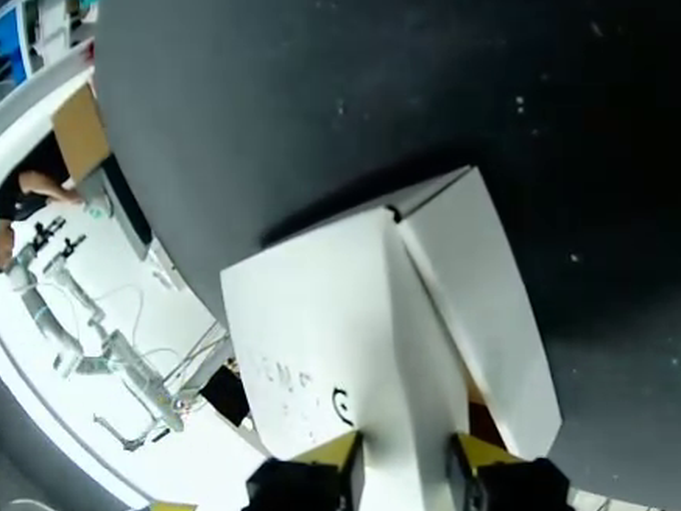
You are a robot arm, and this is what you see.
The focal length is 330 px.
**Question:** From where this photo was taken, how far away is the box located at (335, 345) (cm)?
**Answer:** 10.7

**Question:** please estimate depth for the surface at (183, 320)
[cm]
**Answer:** 302.2

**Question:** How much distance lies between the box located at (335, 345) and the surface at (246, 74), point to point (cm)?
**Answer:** 14.0

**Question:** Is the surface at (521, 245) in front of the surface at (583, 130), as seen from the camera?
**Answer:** No.

